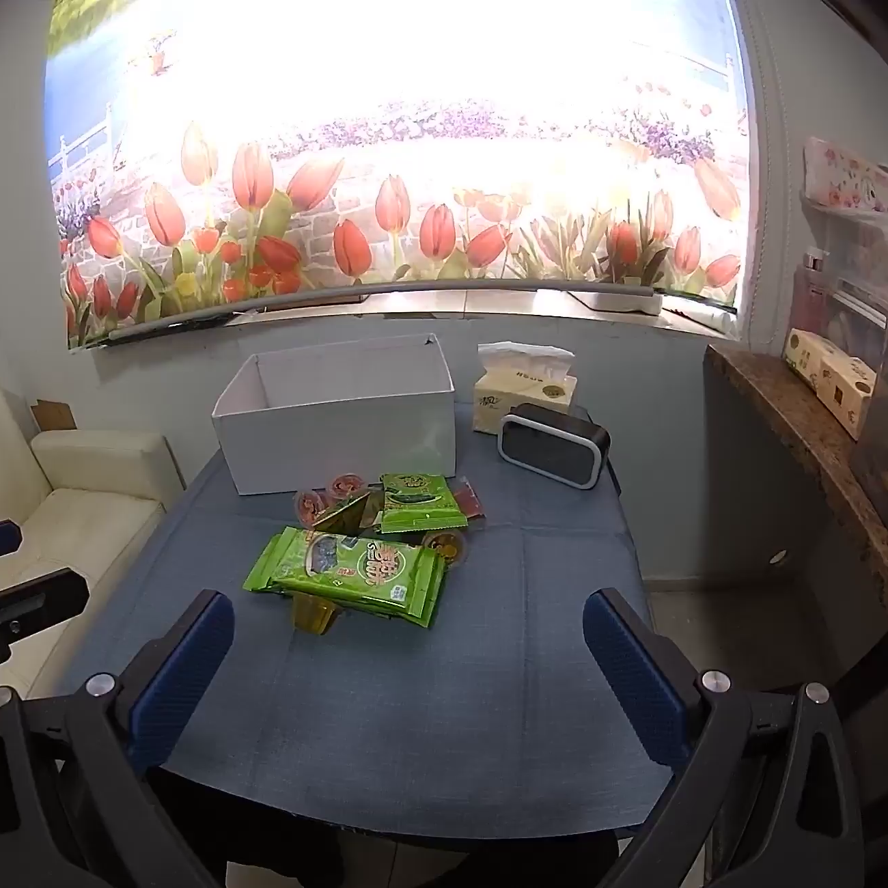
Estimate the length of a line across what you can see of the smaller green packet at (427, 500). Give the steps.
Real span ≈ 7.0 cm
Endpoints: (384, 503), (454, 499)
Span in the image = √((454 - 384)² + (503 - 499)²) = 70 px
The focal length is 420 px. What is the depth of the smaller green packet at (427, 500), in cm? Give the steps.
Depth = focal length · real span / span in the image = 420 · 7.0 / 70 = 42.0 cm
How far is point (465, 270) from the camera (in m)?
0.642
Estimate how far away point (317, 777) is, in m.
0.250
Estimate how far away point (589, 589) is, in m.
0.370
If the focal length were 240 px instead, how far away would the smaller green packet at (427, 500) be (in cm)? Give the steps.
Depth = focal length · real span / span in the image = 240 · 7.0 / 70 = 24.0 cm
